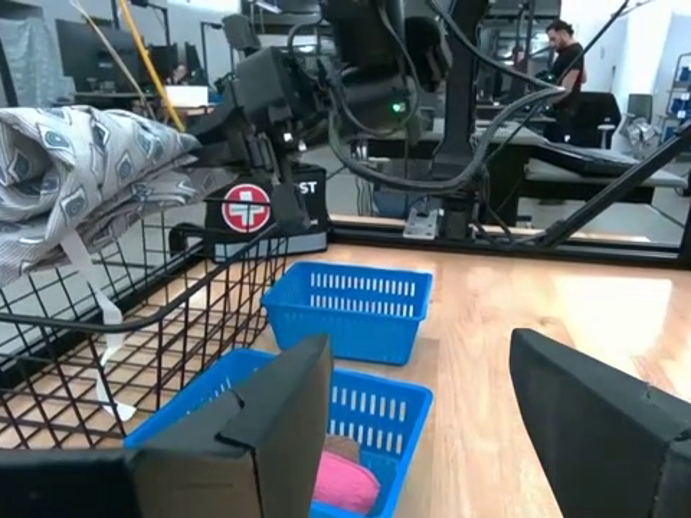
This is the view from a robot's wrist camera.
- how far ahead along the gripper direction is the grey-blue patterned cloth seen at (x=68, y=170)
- approximately 185 mm
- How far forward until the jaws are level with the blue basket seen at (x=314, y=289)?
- approximately 377 mm
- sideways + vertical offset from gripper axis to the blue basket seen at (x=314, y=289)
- left 82 mm, down 147 mm
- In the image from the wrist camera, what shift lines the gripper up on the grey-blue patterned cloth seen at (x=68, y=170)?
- left 198 mm, up 13 mm
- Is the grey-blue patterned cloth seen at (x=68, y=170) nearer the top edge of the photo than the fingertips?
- yes
